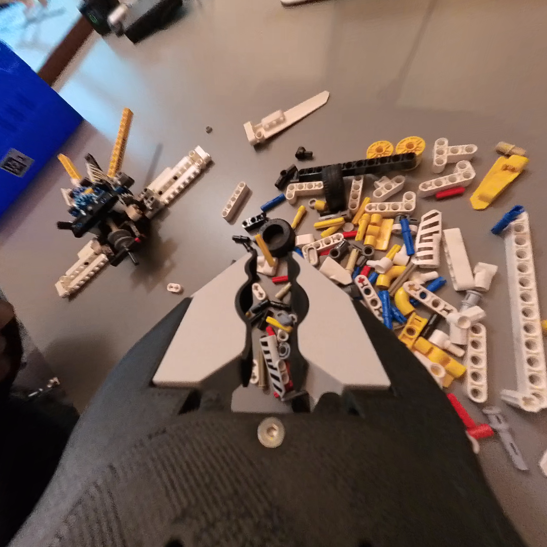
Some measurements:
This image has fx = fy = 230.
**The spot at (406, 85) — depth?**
about 7.7 inches

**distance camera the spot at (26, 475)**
about 8.8 inches

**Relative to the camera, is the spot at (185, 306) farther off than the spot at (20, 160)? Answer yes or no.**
no

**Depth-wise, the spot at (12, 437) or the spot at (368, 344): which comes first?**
the spot at (368, 344)

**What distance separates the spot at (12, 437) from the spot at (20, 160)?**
about 16.7 inches

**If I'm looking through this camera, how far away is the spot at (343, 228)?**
about 6.8 inches

